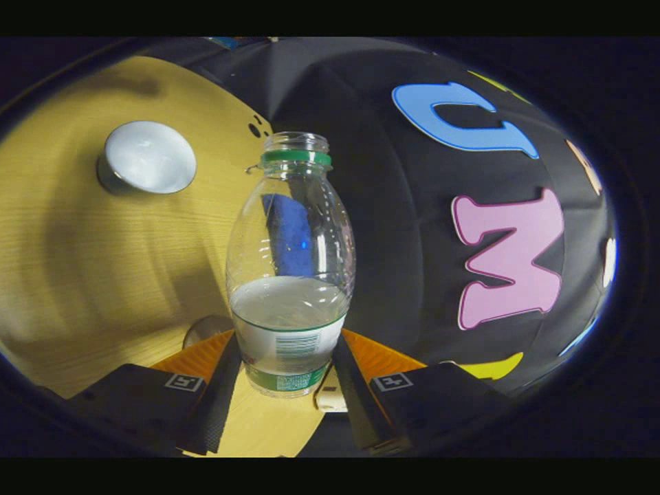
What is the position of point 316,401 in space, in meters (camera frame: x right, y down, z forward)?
(-0.007, 0.354, 0.342)

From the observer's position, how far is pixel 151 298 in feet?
0.333

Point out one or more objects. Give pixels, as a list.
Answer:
- uncapped water bottle [290, 275]

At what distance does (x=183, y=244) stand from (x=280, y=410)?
0.882 ft

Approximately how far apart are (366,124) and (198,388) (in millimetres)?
533

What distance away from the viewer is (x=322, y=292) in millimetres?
93

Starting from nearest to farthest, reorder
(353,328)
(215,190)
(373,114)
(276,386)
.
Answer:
(276,386) < (215,190) < (373,114) < (353,328)

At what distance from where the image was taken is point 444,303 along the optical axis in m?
0.466

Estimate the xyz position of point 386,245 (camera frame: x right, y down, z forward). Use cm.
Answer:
(12.6, -0.5, 47.9)

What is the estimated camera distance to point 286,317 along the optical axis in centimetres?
9.0

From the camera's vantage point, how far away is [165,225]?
124 millimetres

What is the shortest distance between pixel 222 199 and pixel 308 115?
37.3cm

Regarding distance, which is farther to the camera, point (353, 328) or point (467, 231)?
point (353, 328)

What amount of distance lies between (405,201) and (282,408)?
47.6 cm

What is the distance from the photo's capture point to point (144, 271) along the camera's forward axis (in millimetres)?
100

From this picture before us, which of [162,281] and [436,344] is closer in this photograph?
[162,281]

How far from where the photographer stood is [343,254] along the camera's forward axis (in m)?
0.097

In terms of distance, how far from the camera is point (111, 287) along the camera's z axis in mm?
73
